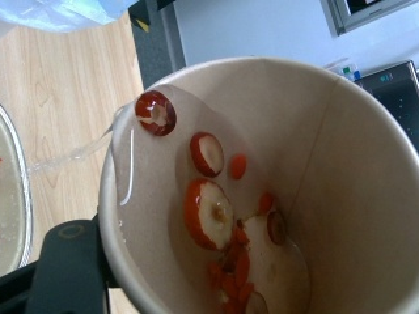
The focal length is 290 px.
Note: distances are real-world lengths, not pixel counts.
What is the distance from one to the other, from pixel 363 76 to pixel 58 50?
1575mm

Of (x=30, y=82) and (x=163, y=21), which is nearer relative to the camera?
(x=30, y=82)

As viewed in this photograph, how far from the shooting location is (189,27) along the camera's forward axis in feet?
5.51

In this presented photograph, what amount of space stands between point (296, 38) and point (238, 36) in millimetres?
315

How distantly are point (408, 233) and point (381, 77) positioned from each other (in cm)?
171.2

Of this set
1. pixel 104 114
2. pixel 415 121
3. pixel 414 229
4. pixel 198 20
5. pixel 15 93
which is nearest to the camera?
pixel 414 229

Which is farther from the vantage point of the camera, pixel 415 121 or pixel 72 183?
pixel 415 121

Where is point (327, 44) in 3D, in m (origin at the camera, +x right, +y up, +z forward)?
(0.542, 0.512, 1.273)

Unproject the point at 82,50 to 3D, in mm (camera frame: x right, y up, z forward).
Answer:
(-184, 155, 417)

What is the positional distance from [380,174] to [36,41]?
0.42 metres

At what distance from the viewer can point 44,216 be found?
316 mm

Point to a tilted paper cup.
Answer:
[274,187]

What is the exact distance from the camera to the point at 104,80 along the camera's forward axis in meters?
0.44

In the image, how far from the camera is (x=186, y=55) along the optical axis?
5.584 feet

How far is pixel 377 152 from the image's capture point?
0.08 m

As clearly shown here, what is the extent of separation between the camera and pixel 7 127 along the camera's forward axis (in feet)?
0.62

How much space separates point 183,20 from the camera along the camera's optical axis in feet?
5.57

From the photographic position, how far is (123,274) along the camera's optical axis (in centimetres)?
5.8
